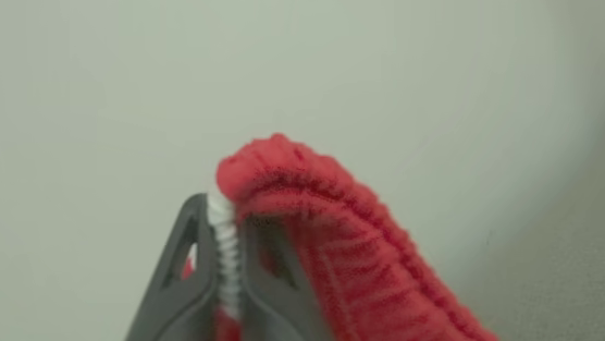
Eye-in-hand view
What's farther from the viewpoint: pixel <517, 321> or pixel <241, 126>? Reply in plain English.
That would be pixel <241, 126>.
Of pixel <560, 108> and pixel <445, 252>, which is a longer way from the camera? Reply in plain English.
Farther: pixel <560, 108>
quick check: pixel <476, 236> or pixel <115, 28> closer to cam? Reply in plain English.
Looks like pixel <115, 28>.
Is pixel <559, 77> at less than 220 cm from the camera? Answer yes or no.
yes
